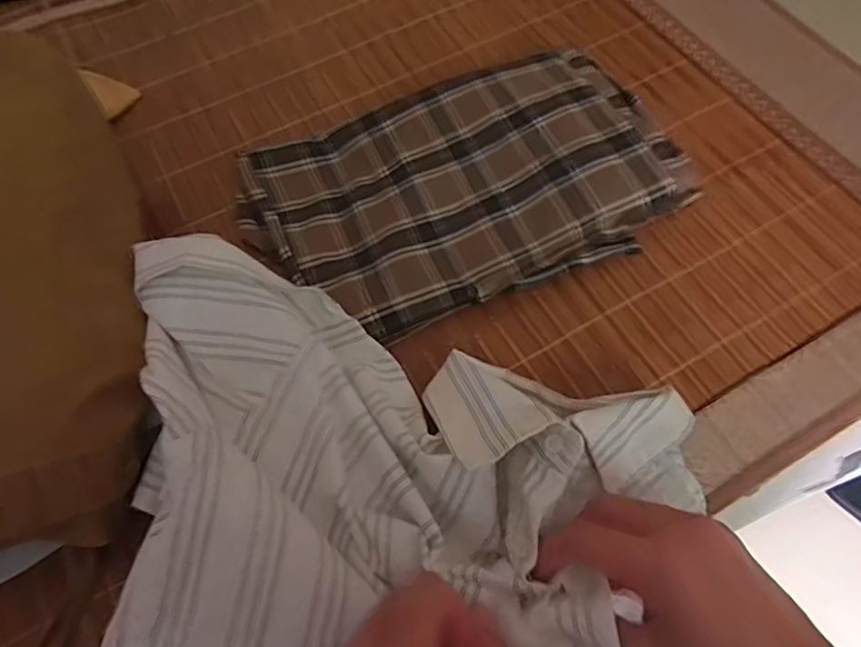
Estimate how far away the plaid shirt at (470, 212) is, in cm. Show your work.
Opposite edges: (266, 261), (654, 120)
Actual size ~ 34.2 cm
Apparent size = sqrt((654 - 266)**2 + (261 - 120)**2) = 413 px
Focal length ~ 550 px
Distance from the camera = focal length * actual size / apparent size = 550 * 34.2 / 413 = 45.5 cm
